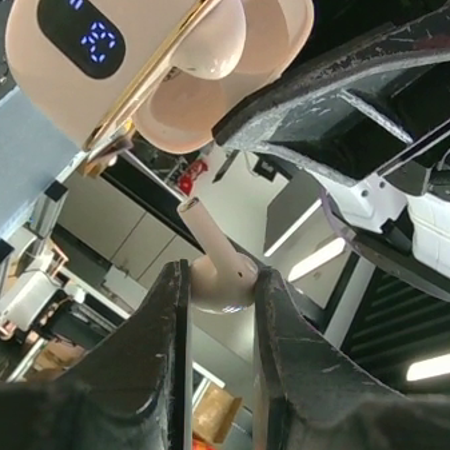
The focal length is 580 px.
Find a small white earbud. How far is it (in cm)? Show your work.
Position in the image: (210, 51)
Endpoints: (191, 74), (244, 13)
Size in the image = sqrt((244 - 191)^2 + (74 - 13)^2) = 81 px
Physical size: about 1.5 cm
Depth = focal length * physical size / size in the image = 580 * 1.5 / 81 = 10.7 cm
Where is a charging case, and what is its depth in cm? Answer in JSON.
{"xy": [147, 4], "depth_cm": 10.2}
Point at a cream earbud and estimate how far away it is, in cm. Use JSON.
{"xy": [226, 271], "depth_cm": 14.0}
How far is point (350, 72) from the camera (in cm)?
13.5
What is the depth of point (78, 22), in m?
0.109
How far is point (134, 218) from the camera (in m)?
5.296
